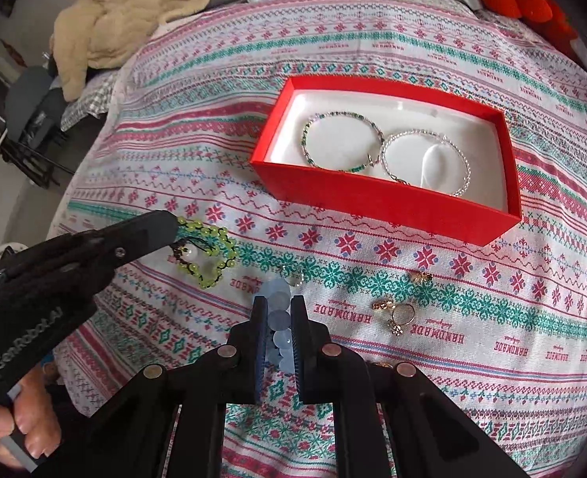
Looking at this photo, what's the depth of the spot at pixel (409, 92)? Its depth is about 0.145 metres.
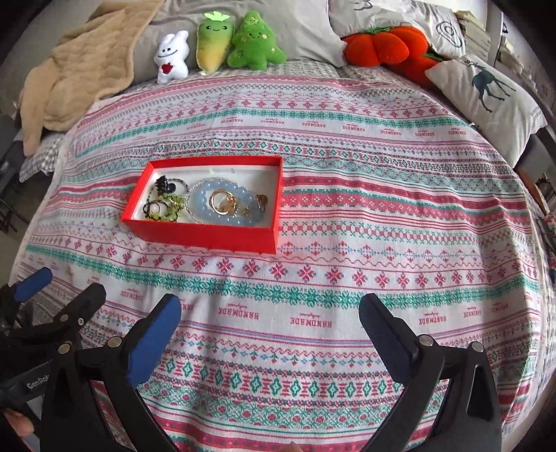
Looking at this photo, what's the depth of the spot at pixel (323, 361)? Its depth is about 0.173 metres.
